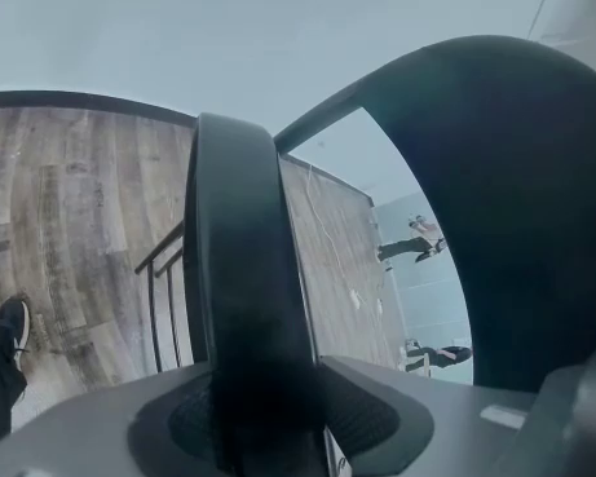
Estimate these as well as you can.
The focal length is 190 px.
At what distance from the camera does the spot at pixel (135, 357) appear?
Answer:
about 440 millimetres
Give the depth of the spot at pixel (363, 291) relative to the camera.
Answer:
about 2443 millimetres
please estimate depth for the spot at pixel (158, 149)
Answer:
about 739 millimetres
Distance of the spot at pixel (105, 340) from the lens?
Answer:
about 386 millimetres
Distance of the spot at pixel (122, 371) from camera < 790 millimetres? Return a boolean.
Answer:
true
